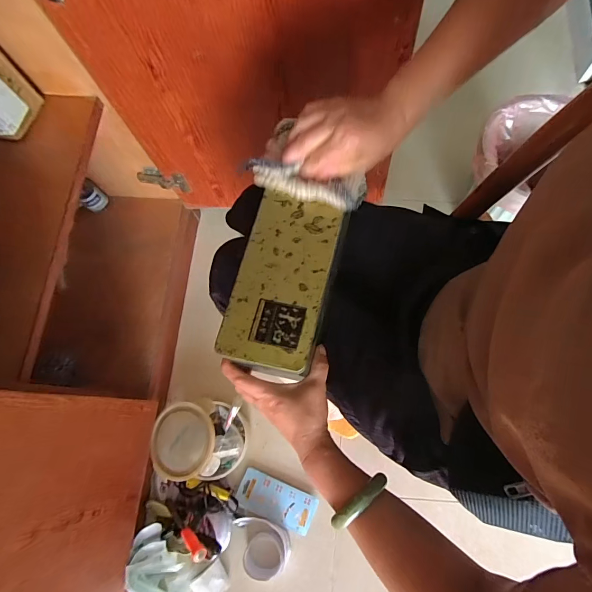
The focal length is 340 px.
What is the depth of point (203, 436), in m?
0.740
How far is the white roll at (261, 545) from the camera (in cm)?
74.4
